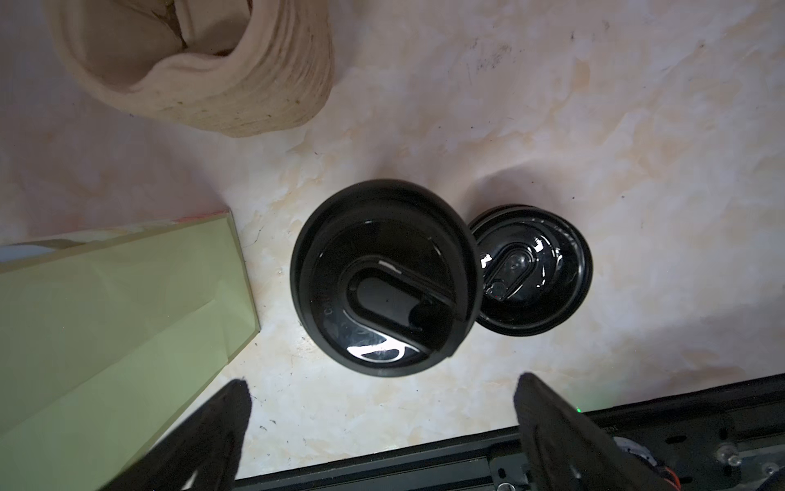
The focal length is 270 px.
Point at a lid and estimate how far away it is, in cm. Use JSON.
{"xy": [535, 256], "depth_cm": 20.4}
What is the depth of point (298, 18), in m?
0.119
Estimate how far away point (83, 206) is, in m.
0.257
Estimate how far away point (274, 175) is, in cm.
23.5
